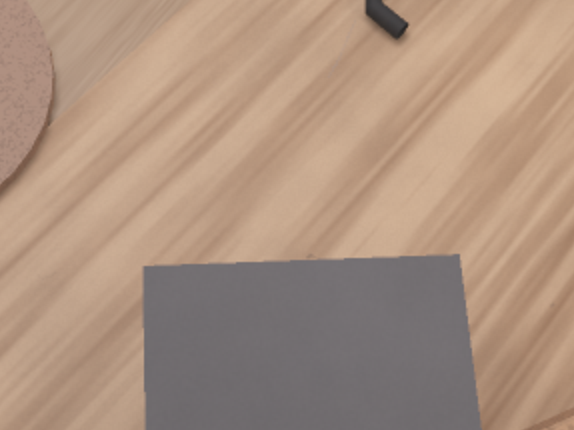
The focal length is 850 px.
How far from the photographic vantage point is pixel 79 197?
0.244 meters

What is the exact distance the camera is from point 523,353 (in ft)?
0.774

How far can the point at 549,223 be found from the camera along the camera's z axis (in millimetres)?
251

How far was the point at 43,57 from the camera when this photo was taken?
9.97 inches

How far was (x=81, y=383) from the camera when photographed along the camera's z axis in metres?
0.226

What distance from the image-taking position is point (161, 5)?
26.7 centimetres
